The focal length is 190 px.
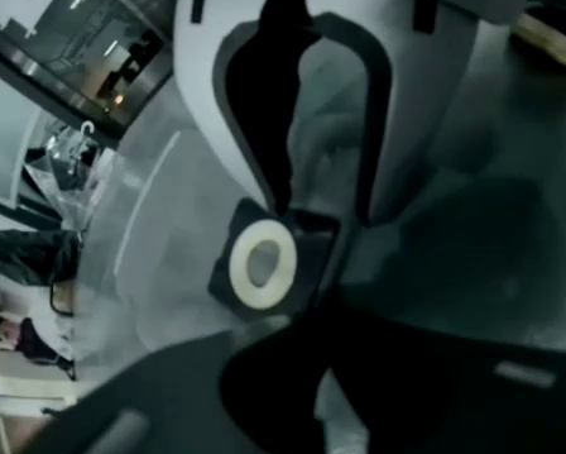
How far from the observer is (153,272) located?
241 millimetres

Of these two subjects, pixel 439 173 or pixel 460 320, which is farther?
pixel 439 173

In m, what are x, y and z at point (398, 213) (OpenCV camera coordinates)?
(0.077, -0.009, 0.111)

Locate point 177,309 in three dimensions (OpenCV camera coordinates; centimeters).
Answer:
(-11.6, 8.7, 19.3)

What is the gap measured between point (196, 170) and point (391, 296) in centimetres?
27.1

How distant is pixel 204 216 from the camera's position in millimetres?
213

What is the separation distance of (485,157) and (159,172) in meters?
0.459

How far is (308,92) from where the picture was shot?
20.1cm

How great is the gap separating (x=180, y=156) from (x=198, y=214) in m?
0.157

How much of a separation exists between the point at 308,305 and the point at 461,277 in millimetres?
100

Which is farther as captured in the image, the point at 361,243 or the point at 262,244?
the point at 262,244

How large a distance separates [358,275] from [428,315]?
2.00 inches

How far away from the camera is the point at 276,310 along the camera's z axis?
135 millimetres

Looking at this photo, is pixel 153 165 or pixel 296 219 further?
pixel 153 165

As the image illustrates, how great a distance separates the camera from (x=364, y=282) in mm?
112

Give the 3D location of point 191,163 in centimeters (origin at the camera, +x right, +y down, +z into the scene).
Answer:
(-13.8, -9.1, 27.1)

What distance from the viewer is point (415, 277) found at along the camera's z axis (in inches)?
3.75

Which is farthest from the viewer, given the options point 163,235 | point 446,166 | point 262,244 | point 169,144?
point 169,144

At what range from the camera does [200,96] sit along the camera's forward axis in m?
0.090

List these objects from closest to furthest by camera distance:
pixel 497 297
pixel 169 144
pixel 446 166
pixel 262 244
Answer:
pixel 497 297
pixel 446 166
pixel 262 244
pixel 169 144

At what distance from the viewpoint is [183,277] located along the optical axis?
0.659ft

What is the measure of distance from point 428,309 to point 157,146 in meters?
0.579

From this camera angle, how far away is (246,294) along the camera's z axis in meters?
0.152
